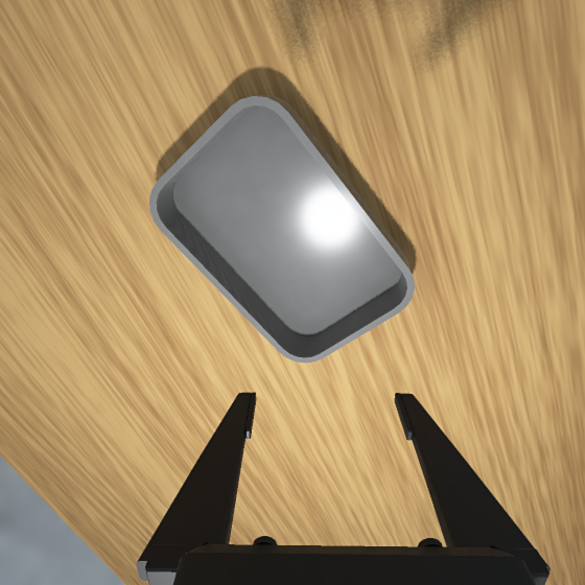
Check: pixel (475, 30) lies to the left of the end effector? no
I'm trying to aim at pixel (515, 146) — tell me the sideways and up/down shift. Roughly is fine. 0.17 m right, 0.07 m up
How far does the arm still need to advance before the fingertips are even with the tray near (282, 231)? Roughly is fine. 0.25 m
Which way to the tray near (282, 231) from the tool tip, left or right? left
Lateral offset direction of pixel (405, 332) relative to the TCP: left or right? right
